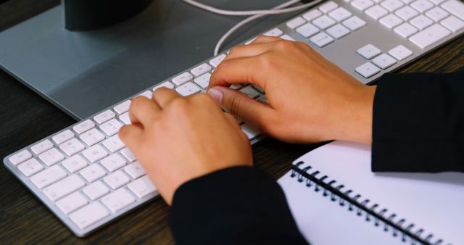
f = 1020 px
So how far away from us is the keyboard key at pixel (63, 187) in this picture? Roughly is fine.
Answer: 28 in
